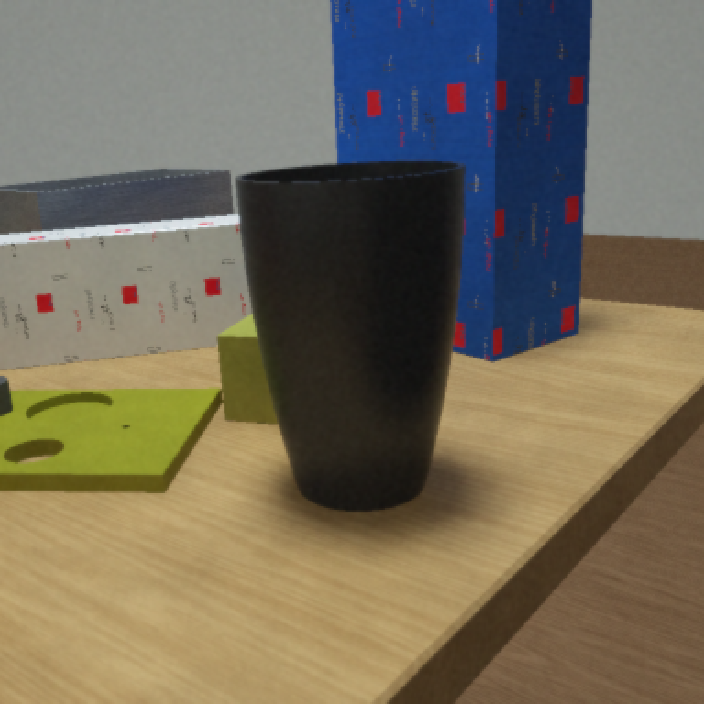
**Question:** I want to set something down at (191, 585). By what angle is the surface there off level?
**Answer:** About 0 degrees

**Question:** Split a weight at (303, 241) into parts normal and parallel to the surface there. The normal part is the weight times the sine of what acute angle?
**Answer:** About 2 degrees

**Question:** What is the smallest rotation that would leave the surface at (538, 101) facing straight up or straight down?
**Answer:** About 90 degrees

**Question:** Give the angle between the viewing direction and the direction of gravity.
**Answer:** About 73 degrees

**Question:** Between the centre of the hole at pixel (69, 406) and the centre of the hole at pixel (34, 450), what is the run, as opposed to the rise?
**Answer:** About 0.060 m

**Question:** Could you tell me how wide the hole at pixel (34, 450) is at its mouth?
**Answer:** About 0.029 m

